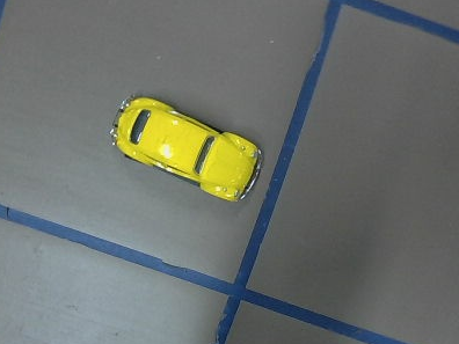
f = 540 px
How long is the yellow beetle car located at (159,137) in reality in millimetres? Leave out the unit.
112

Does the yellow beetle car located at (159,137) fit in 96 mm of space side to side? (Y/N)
Y.

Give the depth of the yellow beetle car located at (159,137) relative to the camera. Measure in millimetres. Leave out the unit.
377

